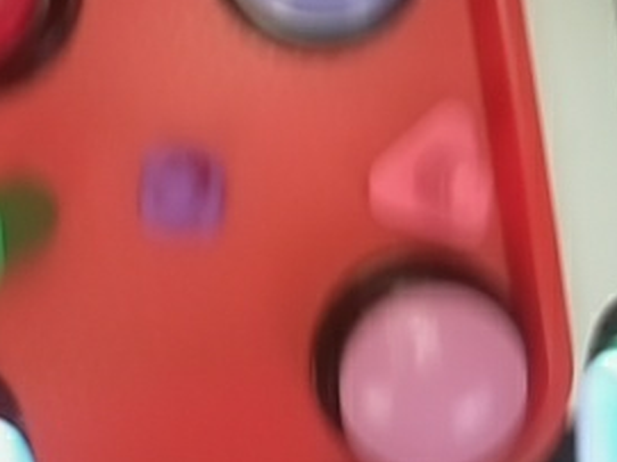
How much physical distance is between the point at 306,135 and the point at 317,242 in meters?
0.040

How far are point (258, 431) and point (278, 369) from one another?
2.5cm

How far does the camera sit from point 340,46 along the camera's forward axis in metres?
0.266

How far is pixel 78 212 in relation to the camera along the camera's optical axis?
0.281 meters

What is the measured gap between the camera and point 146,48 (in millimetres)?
273

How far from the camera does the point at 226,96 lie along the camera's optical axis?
0.906 ft

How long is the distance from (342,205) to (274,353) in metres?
0.062

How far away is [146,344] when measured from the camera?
289 mm

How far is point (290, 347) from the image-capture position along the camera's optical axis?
291 mm

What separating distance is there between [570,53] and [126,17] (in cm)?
16.9

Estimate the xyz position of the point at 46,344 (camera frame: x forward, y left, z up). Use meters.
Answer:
(0.288, 0.099, -0.043)

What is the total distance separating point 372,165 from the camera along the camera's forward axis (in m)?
0.282

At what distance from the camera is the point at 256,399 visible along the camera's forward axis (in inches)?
11.58

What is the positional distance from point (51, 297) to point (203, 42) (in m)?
0.111

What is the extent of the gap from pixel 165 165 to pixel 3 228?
0.215ft

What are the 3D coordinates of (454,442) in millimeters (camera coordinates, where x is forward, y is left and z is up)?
(271, -51, -74)

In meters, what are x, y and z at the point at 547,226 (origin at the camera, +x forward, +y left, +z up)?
(0.275, -0.088, 0.001)

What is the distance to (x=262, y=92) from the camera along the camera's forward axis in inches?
10.89
